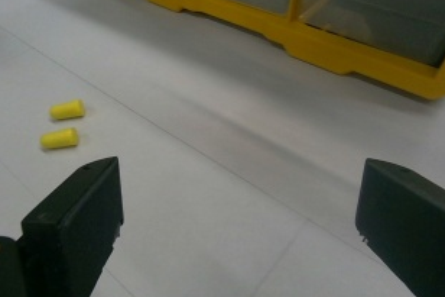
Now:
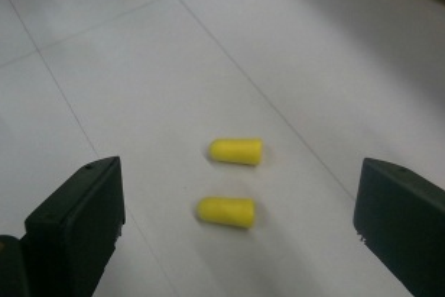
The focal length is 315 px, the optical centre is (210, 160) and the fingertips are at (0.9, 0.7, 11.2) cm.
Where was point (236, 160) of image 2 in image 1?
[66, 115]
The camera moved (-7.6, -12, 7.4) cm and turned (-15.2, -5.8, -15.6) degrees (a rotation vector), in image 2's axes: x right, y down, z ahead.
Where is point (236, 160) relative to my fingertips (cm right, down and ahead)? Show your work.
Same point in image 1: (66, 115)
Lens distortion: small
With the camera's turn undone = (66, 115) rotated by (15.2, 5.8, 15.6) degrees = (121, -7)
Parallax in y = -7 − 160 = -167 px
Pixels from centre = -7 − 160 = -167 px
Depth = (focal length × move down − pixels from centre × move ahead) / parallax = (315 × (-12) − (-167) × 7.4) / (-167) = (-3780 − (-1235.8)) / (-167) = -2544.2 / (-167) = 15.2 cm
Right of the camera = (x − centre x) × depth / focal length = (236 − 210) × 15.2 / 315 = 1.3 cm
Down from the camera = (y − centre y) × depth / focal length = (160 − 160) × 15.2 / 315 = 0.0 cm
From the fingertips = (right, down, depth) − fingertips = (1.3, 0.0, 15.2) − (0.9, 0.7, 11.2) = (0.4, -0.7, 4.0) cm
Is that point where the fingertips would close? no
